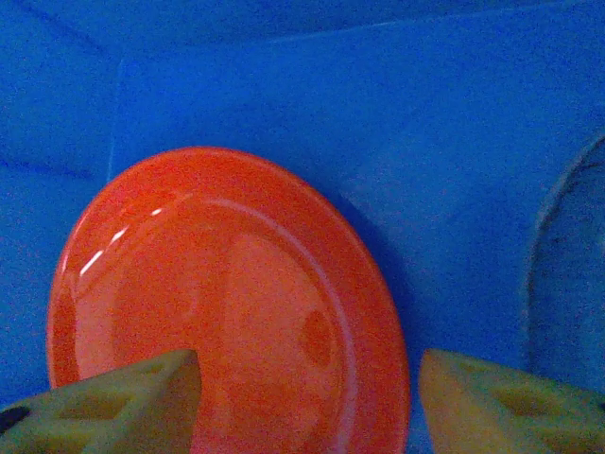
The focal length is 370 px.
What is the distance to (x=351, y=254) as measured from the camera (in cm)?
10.9

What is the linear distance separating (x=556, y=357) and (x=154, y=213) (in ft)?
0.47

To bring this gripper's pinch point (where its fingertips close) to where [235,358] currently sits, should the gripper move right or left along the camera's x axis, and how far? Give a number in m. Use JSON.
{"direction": "left", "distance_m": 0.027}

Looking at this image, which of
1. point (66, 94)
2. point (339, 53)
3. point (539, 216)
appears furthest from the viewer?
point (66, 94)

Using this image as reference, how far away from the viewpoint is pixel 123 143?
171 millimetres

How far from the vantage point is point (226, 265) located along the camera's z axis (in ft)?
0.46

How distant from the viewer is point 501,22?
0.11m

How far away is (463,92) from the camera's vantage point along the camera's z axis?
0.11 metres

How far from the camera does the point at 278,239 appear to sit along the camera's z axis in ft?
0.42

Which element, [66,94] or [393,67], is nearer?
[393,67]

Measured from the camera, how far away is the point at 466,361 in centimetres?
8.1

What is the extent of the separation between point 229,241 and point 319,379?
0.06 m

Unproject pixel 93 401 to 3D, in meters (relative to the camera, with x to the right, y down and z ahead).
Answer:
(-0.041, 0.033, 0.071)

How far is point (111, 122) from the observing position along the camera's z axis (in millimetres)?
169

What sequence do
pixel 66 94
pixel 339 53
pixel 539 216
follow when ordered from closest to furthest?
pixel 539 216, pixel 339 53, pixel 66 94

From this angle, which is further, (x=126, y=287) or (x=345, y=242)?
(x=126, y=287)

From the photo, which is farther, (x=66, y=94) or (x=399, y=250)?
(x=66, y=94)

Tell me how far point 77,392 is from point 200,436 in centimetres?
8.6

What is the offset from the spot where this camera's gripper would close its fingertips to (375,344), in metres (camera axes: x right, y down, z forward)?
(0.019, -0.002, 0.014)

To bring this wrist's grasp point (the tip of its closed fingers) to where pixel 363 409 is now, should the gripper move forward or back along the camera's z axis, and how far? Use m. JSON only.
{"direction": "forward", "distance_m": 0.018}

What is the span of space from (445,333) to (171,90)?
0.15m

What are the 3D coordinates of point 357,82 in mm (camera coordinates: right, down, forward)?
(19, -51, 127)

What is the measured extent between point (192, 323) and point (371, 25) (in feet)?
0.41

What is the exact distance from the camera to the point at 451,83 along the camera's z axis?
11.5cm

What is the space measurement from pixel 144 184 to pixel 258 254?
5.2cm

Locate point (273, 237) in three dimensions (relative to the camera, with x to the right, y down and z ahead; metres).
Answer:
(-0.010, 0.002, 0.129)

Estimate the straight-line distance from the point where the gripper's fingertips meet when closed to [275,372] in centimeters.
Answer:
4.2
